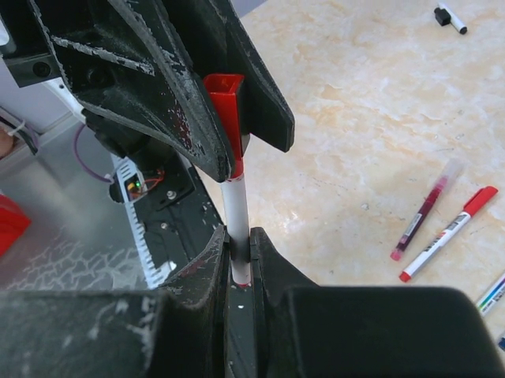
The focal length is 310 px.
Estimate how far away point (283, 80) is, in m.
0.527
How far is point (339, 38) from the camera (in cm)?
53.1
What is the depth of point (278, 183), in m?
0.434
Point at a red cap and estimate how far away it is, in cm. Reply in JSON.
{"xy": [486, 193], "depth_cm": 32.7}
